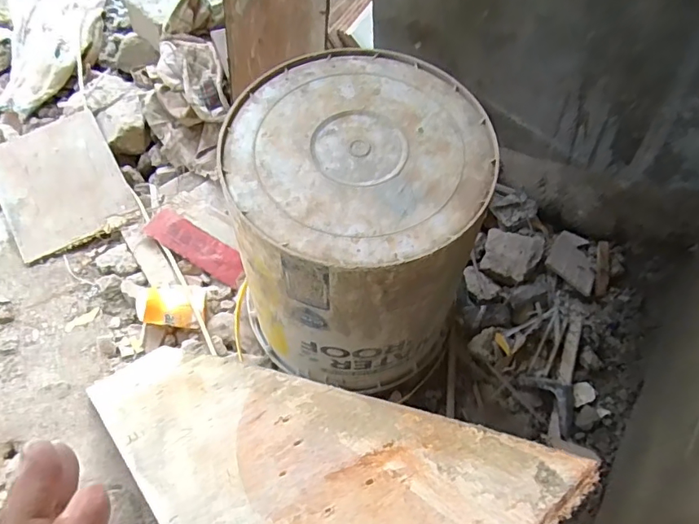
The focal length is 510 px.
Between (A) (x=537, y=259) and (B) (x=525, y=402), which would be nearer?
(B) (x=525, y=402)

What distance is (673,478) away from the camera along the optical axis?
1.484 feet

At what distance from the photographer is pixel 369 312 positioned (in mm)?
498

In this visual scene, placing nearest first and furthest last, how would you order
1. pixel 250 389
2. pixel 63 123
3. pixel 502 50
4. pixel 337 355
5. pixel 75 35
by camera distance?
1. pixel 250 389
2. pixel 337 355
3. pixel 502 50
4. pixel 63 123
5. pixel 75 35

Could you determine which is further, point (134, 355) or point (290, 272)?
point (134, 355)

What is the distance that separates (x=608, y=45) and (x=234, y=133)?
1.674ft

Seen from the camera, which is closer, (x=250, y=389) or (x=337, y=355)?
(x=250, y=389)

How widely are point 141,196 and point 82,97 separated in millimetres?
257

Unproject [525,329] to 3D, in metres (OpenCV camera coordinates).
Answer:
(0.281, 0.108, 0.805)

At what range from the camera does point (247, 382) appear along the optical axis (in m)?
0.397

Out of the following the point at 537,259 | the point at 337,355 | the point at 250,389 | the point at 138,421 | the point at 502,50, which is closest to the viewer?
the point at 250,389

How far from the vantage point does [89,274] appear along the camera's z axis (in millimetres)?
864

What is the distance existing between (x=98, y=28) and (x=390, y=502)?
125.3 cm

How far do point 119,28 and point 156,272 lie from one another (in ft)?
2.117

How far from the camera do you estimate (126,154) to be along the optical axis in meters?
0.992

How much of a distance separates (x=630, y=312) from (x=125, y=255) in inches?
34.50

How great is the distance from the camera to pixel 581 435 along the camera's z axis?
0.724m

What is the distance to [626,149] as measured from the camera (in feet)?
2.490

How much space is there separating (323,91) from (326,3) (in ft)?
0.580

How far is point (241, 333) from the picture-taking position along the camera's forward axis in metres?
0.779

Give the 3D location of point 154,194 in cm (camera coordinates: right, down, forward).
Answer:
(-36.8, -12.8, 95.3)

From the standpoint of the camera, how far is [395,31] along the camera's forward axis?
83.8cm

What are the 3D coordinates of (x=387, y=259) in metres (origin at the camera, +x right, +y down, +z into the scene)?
(0.032, -0.002, 0.429)
